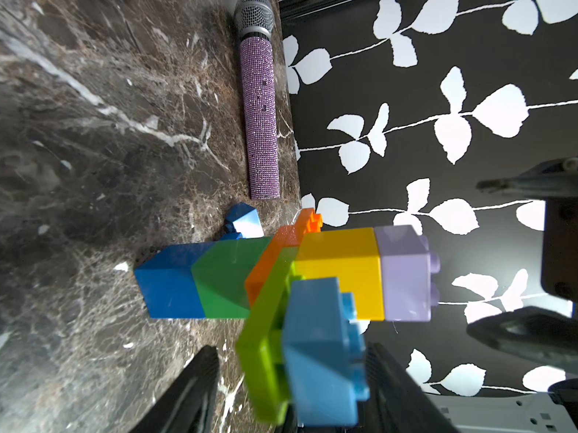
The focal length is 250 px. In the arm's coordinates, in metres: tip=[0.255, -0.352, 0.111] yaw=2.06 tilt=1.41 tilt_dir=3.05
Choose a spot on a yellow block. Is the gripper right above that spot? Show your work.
Yellow block: pixel (339, 266)
Spot straight below the gripper: (96, 355)
Gap right in the image ≈ 0.006 m
Gap up in the image ≈ 0.032 m
Image right, in the arm's axes = (cos(yaw), sin(yaw)) = (cos(2.06), sin(2.06)) = (-0.470, 0.883)
Image up, in the arm's axes = (-sin(yaw), cos(yaw)) = (-0.883, -0.470)
Move = gap right × image right + gap up × image up = 0.006 × (-0.470, 0.883) + 0.032 × (-0.883, -0.470) = (-0.031, -0.010) m
Goal = tip + move = (0.255, -0.352) + (-0.031, -0.010) = (0.224, -0.362) m
Distance to move = √((-0.031)² + (-0.010)²) = 0.033 m
Lined up (within 0.02 m)? 0.033 ≥ 0.02, so no
